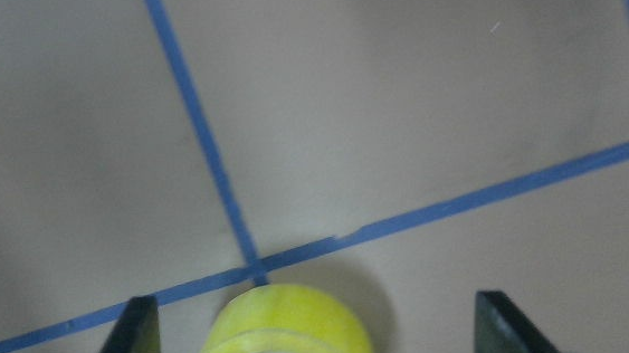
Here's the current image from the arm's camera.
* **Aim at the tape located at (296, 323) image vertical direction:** Down.
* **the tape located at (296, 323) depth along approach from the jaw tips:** 4.8 inches.
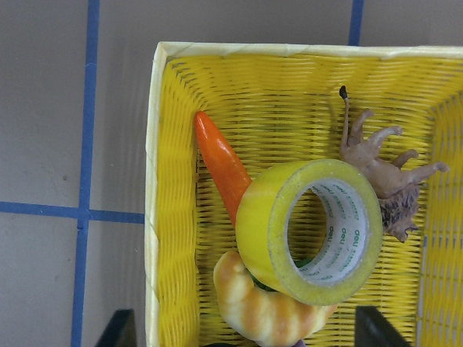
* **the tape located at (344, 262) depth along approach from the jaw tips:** 5.2 inches.
